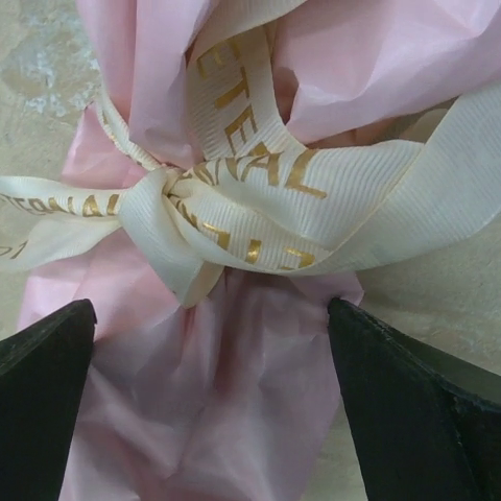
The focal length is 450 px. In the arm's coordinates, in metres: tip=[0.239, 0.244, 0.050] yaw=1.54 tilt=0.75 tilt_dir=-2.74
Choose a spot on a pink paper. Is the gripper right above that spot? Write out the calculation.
Pink paper: at (211, 402)
Where the gripper would land: (209, 337)
Gap right in the image ≈ 0.005 m
Gap up in the image ≈ -0.019 m
Image right, in the arm's axes = (cos(yaw), sin(yaw)) = (cos(1.54), sin(1.54)) = (0.031, 1.000)
Image up, in the arm's axes = (-sin(yaw), cos(yaw)) = (-1.000, 0.031)
Move = gap right × image right + gap up × image up = 0.005 × (0.031, 1.000) + (-0.019) × (-1.000, 0.031) = (0.019, 0.004) m
New position = tip + move = (0.239, 0.244) + (0.019, 0.004) = (0.258, 0.248) m
Length of the move = √(0.019² + 0.004²) = 0.019 m
Lined up (within 0.02 m)? 0.019 < 0.02, so yes
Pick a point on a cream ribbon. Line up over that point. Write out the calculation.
Cream ribbon: at (279, 209)
Where the gripper would land: (209, 337)
Gap right in the image ≈ 0.029 m
Gap up in the image ≈ 0.043 m
Image right, in the arm's axes = (cos(yaw), sin(yaw)) = (cos(1.54), sin(1.54)) = (0.031, 1.000)
Image up, in the arm's axes = (-sin(yaw), cos(yaw)) = (-1.000, 0.031)
Move = gap right × image right + gap up × image up = 0.029 × (0.031, 1.000) + 0.043 × (-1.000, 0.031) = (-0.042, 0.030) m
New position = tip + move = (0.239, 0.244) + (-0.042, 0.030) = (0.197, 0.274) m
Length of the move = √((-0.042)² + 0.030²) = 0.052 m
Already lined up (within 0.02 m)? 0.052 ≥ 0.02, so no
